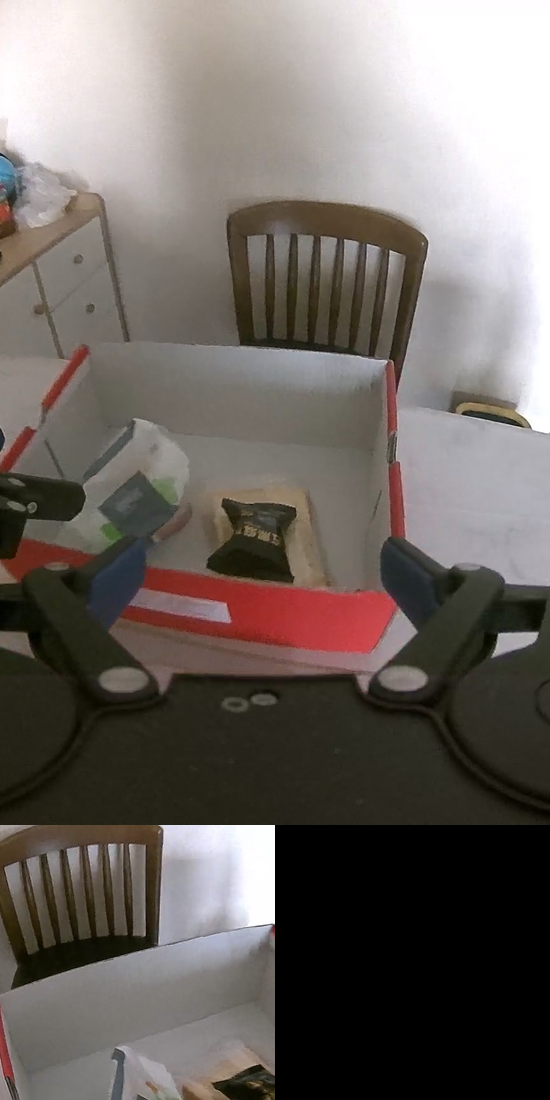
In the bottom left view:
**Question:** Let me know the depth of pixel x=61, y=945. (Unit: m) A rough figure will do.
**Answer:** About 1.13m.

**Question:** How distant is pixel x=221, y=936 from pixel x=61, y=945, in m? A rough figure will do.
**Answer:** About 0.82m.

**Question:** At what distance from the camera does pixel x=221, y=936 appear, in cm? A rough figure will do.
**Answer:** About 36cm.

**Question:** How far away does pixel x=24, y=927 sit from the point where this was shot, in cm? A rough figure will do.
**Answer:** About 107cm.

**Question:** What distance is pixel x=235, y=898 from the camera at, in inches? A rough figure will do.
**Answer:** About 50in.

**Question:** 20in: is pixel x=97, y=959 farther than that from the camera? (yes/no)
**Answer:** Yes.

